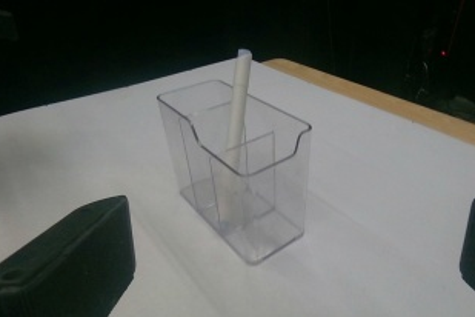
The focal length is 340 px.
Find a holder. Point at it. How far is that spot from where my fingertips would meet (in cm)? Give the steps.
Where the fingertips would meet: pixel (285, 203), depth ≈ 11.2 cm
Holder: pixel (242, 177), depth ≈ 21.0 cm
Forward = object depth - fingertip depth = 21.0 - 11.2 = 9.8 cm
Right of the fingertips ≈ -2.0 cm
Down from the fingertips ≈ -1.1 cm
Straight-line distance = √(forward² + right² + down²) = √(9.8² + (-2.0)² + (-1.1)²) = 10.1 cm
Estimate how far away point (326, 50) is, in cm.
158.1
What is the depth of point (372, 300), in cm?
23.7
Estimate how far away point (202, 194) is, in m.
0.282
